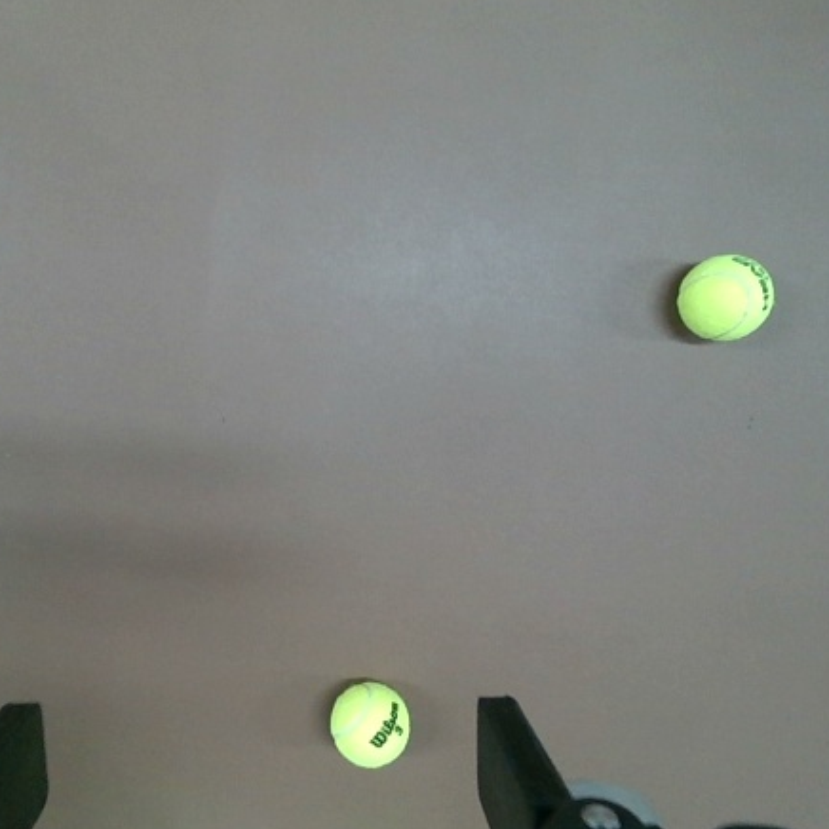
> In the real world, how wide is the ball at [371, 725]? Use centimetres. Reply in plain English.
Measured across, the ball at [371, 725] comes to 6.6 centimetres.
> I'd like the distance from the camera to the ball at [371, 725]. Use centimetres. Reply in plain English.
Seen from the camera, the ball at [371, 725] lies at a depth of 60.6 centimetres.
